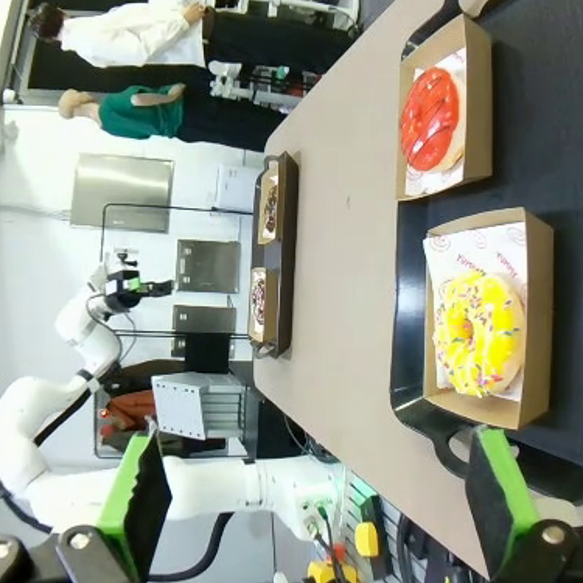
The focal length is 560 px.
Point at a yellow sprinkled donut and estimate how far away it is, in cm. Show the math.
Location: (479, 341)
Edge pixels: (476, 395), (482, 274)
Apparent size = √((482 − 476)² + (395 − 274)²) = 121 px
Actual size ≈ 8.7 cm
Distance = focal length × actual size / apparent size = 560 × 8.7 / 121 = 40.3 cm
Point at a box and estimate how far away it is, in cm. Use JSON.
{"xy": [462, 34], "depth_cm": 41.7}
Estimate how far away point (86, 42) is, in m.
2.318
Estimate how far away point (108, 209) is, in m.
4.561
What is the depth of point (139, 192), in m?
4.637
